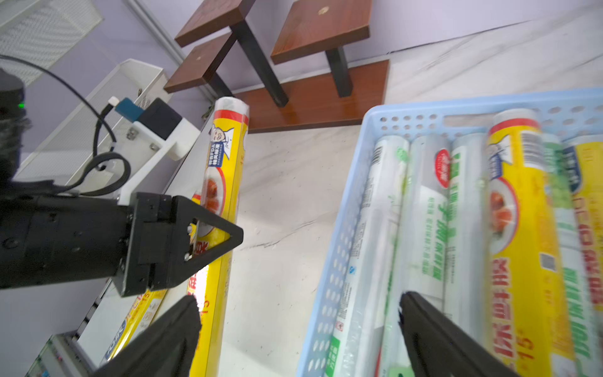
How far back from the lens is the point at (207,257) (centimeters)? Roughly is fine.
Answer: 19
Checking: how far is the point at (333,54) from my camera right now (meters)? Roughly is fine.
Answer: 0.37
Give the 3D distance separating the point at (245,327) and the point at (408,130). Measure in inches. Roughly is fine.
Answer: 14
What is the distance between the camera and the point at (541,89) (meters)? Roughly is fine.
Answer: 0.30
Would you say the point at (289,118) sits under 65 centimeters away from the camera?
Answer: yes
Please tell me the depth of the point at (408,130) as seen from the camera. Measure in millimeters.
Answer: 297
